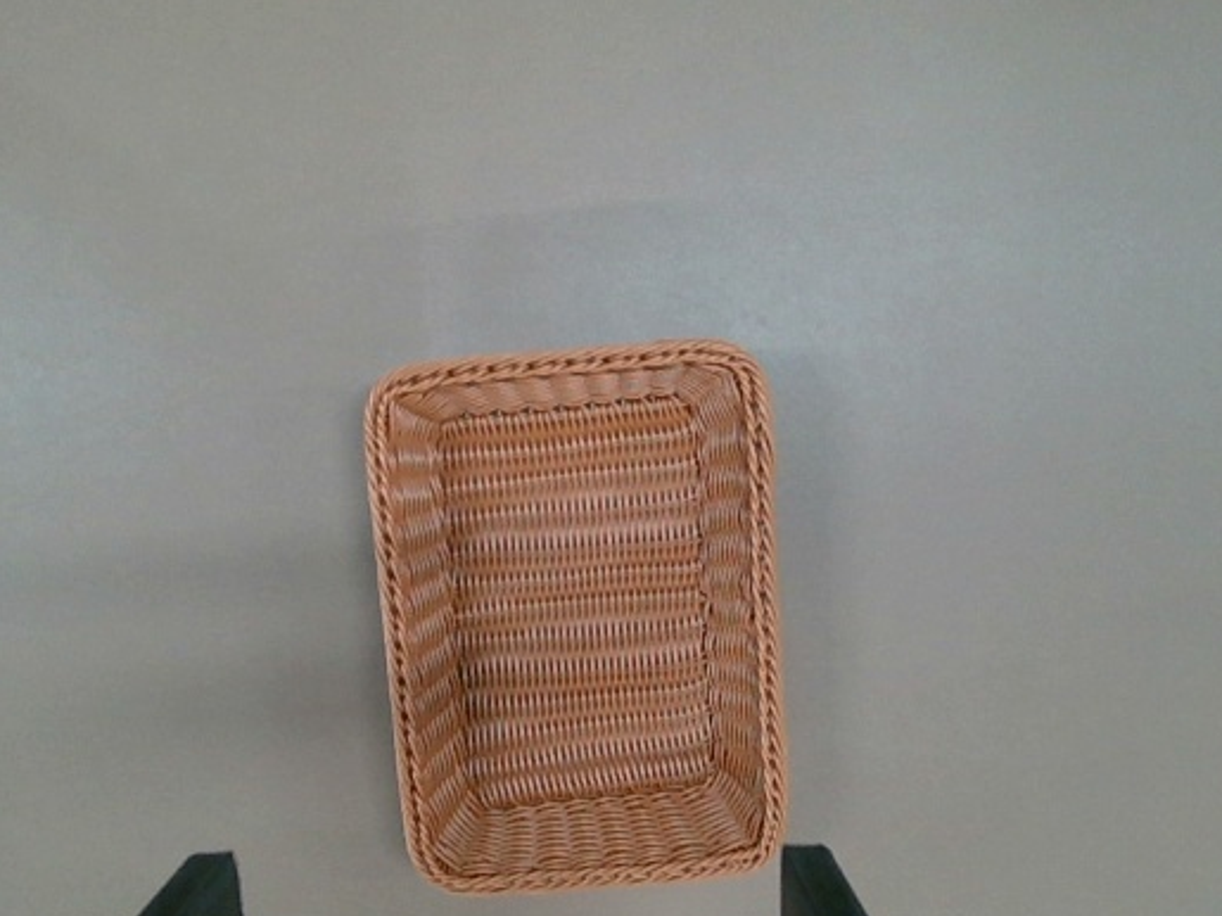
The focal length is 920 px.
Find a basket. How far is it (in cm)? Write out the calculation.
Location: (575, 501)
Edges: (562, 352), (603, 884)
Size in pixels = sqrt((603 - 562)^2 + (884 - 352)^2) = 534 px
Physical size ≈ 33.4 cm
Distance from the camera = focal length * physical size / size in pixels = 920 * 33.4 / 534 = 57.5 cm
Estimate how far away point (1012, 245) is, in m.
0.585
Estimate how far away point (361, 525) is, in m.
0.618
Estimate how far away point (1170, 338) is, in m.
0.590
